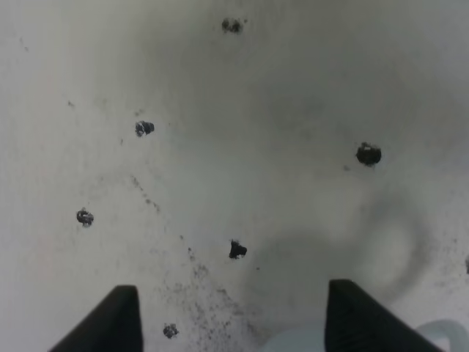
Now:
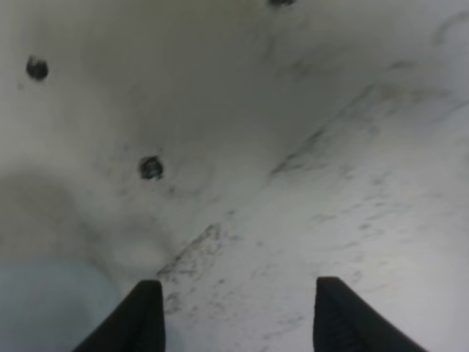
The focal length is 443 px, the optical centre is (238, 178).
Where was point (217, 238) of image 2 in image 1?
out of view
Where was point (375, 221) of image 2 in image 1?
out of view
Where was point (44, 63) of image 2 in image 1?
[382, 149]
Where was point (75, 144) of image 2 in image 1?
[396, 231]
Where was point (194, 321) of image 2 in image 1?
out of view
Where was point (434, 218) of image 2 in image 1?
out of view
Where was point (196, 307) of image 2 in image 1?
out of view
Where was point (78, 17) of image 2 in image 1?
[434, 110]
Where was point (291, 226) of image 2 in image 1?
out of view
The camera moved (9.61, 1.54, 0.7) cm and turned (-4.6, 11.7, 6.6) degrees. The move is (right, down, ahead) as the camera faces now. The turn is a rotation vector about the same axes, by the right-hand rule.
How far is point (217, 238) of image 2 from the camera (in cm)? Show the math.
Match in image 1: out of view, so can't triangulate
Depth: about 18.9 cm
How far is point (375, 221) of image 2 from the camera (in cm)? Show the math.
Match in image 1: out of view, so can't triangulate
Depth: about 17.4 cm
